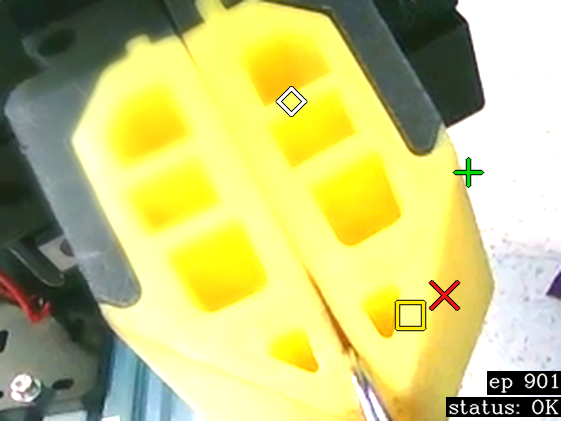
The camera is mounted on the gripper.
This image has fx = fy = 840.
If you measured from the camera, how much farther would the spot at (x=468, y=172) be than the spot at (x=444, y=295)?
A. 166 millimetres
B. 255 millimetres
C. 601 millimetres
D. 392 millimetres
D
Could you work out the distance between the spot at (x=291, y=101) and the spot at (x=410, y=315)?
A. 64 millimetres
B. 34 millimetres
B
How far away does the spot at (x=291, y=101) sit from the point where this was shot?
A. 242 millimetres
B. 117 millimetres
B
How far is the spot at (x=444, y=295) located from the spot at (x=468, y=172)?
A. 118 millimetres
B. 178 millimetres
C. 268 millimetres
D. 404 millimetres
D
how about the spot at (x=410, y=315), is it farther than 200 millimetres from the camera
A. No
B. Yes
A
